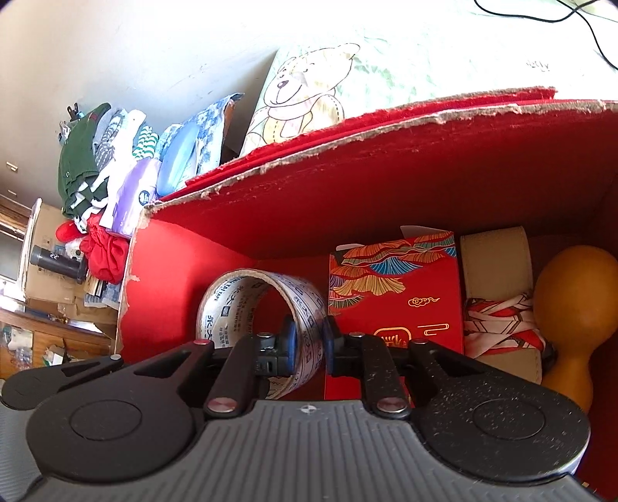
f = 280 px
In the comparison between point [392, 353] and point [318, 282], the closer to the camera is point [392, 353].
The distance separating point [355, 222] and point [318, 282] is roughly 7.8 cm.
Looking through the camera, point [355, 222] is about 16.8 cm away.
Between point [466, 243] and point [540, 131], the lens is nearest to point [540, 131].
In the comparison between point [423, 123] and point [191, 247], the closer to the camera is point [423, 123].
